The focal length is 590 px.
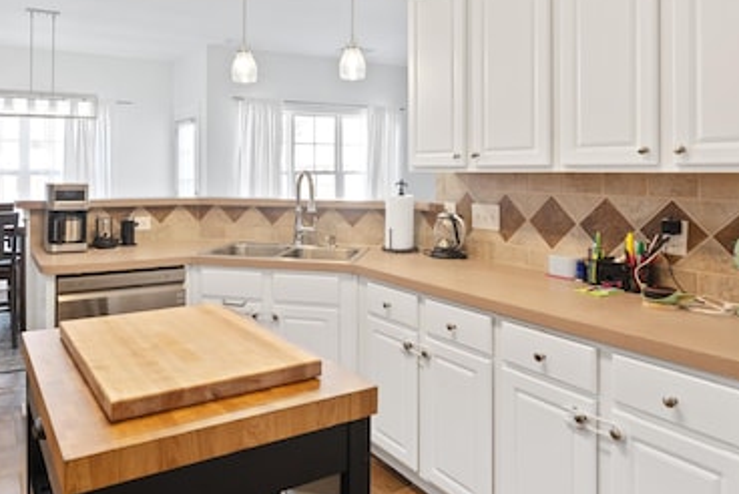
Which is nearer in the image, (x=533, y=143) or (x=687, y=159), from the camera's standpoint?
(x=687, y=159)

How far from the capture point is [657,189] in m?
2.28

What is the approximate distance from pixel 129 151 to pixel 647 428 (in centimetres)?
616

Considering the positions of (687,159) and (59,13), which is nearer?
(687,159)

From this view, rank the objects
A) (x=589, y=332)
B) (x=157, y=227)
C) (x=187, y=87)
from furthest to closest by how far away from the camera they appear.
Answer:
(x=187, y=87) > (x=157, y=227) > (x=589, y=332)

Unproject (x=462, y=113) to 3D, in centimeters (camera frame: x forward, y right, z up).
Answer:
(257, 39, 58)

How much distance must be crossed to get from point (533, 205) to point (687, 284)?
0.68 meters

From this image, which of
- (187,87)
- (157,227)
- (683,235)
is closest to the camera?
(683,235)

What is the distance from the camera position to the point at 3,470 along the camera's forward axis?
8.49ft

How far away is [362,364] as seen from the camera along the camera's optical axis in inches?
109

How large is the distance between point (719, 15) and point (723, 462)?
118 centimetres

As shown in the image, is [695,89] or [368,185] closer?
[695,89]

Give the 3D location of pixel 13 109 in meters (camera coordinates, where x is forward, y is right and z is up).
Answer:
(4.78, -3.18, 1.21)

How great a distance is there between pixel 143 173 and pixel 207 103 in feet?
4.63

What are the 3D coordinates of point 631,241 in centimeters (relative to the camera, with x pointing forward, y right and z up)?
(223, 90, 3)

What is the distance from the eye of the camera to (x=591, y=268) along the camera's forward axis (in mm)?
2343

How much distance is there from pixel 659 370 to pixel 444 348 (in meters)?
0.79

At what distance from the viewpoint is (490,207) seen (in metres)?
2.89

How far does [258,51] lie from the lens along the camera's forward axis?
6.26 metres

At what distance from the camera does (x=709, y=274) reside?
7.10ft

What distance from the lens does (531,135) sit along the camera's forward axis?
232 centimetres

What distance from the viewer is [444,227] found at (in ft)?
9.80

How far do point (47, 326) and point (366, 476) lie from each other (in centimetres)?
219
